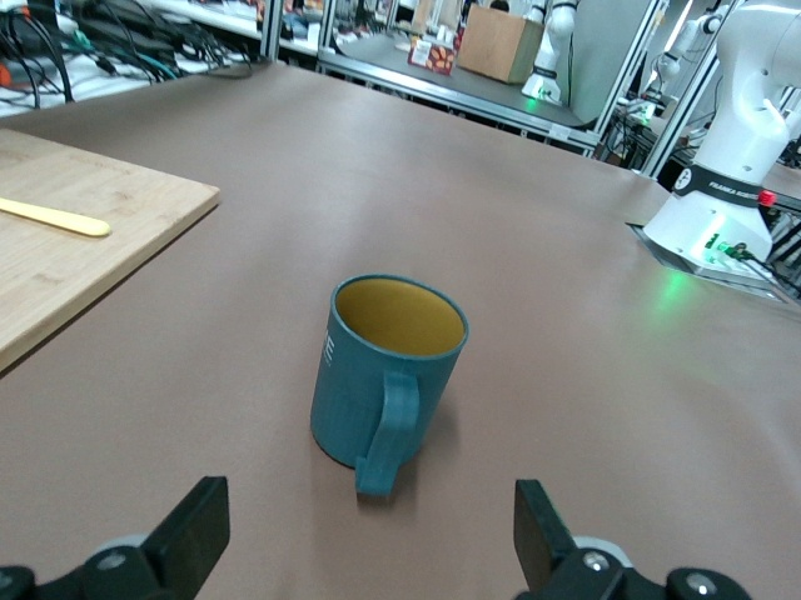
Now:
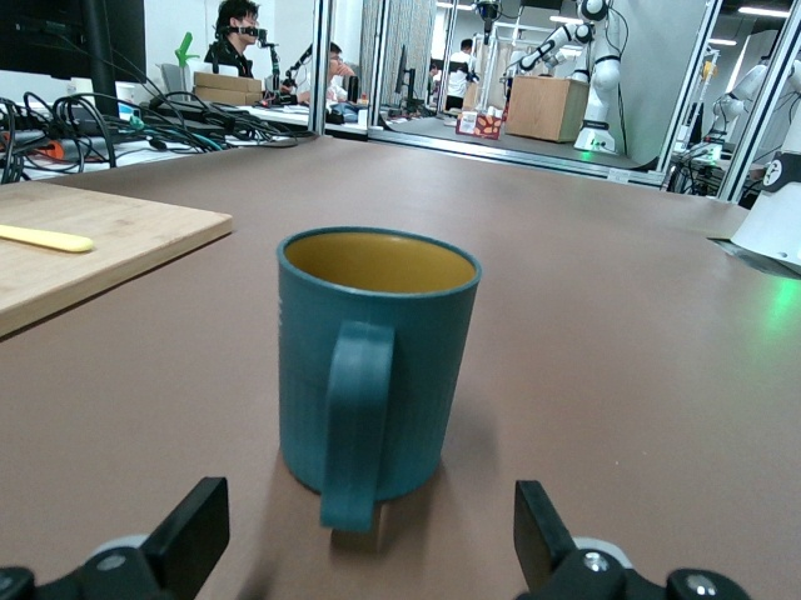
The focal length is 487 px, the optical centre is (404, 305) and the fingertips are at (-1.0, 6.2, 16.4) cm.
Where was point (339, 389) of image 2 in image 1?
[388, 421]
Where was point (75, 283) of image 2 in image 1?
[110, 272]
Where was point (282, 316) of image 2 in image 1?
[332, 354]
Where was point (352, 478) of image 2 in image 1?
[383, 466]
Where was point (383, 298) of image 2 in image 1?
[414, 360]
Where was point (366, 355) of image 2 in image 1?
[404, 398]
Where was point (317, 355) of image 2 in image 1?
[362, 387]
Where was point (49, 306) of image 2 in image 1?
[92, 296]
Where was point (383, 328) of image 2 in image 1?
[410, 376]
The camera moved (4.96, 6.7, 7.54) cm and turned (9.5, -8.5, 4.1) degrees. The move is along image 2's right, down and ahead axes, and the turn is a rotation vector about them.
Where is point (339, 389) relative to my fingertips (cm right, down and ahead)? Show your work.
Match in image 1: (388, 421)
Lens distortion: small
Without the rotation = (388, 421) rotated by (-9.5, 8.5, -4.1) degrees = (474, 510)
Parallax in x = 474 − 339 = 135 px
Pixels from centre = 474 − 404 = 70 px
Depth = (focal length × move right − pixels from centre × move ahead) / parallax = (487 × 4.96 − 70 × 7.54) / 135 = (2415.52 − 527.8) / 135 = 1887.72 / 135 = 14.0 cm
Right of the camera = (x − centre x) × depth / focal length = (339 − 404) × 14.0 / 487 = -1.9 cm
Down from the camera = (y − centre y) × depth / focal length = (389 − 305) × 14.0 / 487 = 2.4 cm
From the fingertips = (right, down, depth) − fingertips = (-1.9, 2.4, 14.0) − (-1.0, 6.2, 16.4) = (-0.9, -3.8, -2.4) cm
Between the fingers? no
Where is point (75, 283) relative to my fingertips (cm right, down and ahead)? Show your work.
Match in image 1: (110, 272)
Lens distortion: small
Without the rotation = (110, 272) rotated by (-9.5, 8.5, -4.1) degrees = (201, 370)
Parallax in x = 201 − 75 = 126 px
Pixels from centre = 201 − 404 = -203 px
Depth = (focal length × move right − pixels from centre × move ahead) / parallax = (487 × 4.96 − (-203) × 7.54) / 126 = (2415.52 − (-1530.62)) / 126 = 3946.14 / 126 = 31.3 cm
Right of the camera ≈ -21.4 cm
Down from the camera ≈ -1.4 cm
From the fingertips = (right, down, depth) − fingertips = (-21.4, -1.4, 31.3) − (-1.0, 6.2, 16.4) = (-20.4, -7.6, 14.9) cm
Between the fingers? no
